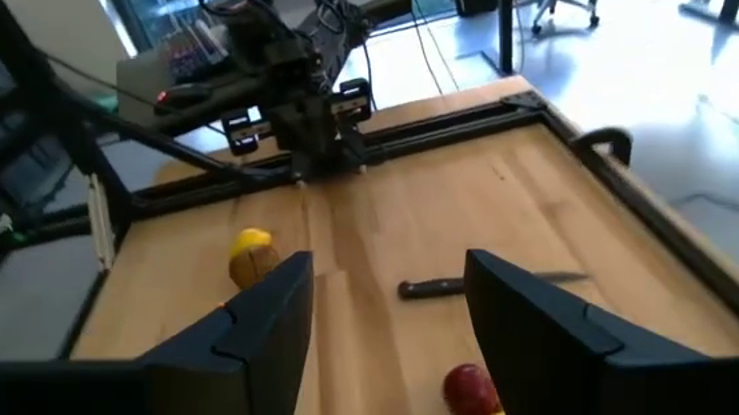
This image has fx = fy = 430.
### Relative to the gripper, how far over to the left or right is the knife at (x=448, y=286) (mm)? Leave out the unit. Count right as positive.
96

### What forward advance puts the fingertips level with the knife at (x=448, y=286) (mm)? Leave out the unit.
331

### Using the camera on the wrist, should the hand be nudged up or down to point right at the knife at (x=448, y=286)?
down

